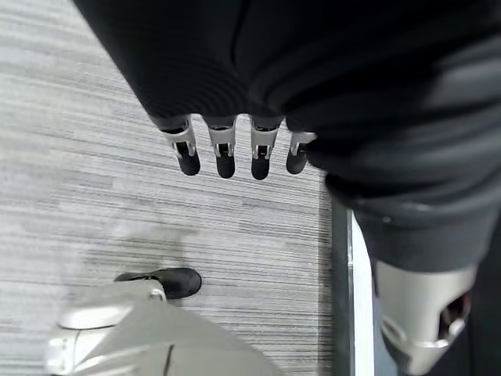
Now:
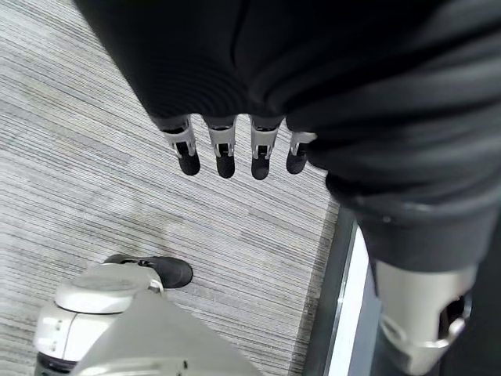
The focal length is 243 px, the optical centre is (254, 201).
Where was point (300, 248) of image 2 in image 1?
[302, 225]
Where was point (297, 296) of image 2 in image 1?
[309, 272]
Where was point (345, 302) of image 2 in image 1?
[355, 266]
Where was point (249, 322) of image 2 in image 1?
[268, 308]
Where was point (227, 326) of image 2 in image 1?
[247, 317]
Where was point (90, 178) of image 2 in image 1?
[79, 209]
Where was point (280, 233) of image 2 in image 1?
[278, 215]
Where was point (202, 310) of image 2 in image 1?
[218, 308]
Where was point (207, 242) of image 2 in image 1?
[208, 242]
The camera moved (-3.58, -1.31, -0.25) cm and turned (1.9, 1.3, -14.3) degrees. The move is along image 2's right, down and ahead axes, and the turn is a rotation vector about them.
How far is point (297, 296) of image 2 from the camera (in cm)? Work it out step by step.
In image 1: (309, 272)
Lens distortion: small
Without the rotation = (309, 272) rotated by (-1.9, -1.3, 14.3) degrees = (284, 291)
Parallax in x = 284 - 297 = -13 px
Pixels from centre = 284 - 254 = 30 px
Depth = (focal length * move right - pixels from centre * move ahead) / parallax = (243 * (-3.58) - 30 * (-0.25)) / (-13) = (-869.94 - (-7.5)) / (-13) = -862.44 / (-13) = 66.3 cm
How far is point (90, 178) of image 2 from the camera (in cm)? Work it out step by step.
In image 1: (79, 209)
Lens distortion: small
Without the rotation = (79, 209) rotated by (-1.9, -1.3, 14.3) degrees = (73, 172)
Parallax in x = 73 - 90 = -17 px
Pixels from centre = 73 - 254 = -181 px
Depth = (focal length * move right - pixels from centre * move ahead) / parallax = (243 * (-3.58) - (-181) * (-0.25)) / (-17) = (-869.94 - 45.25) / (-17) = -915.19 / (-17) = 53.8 cm
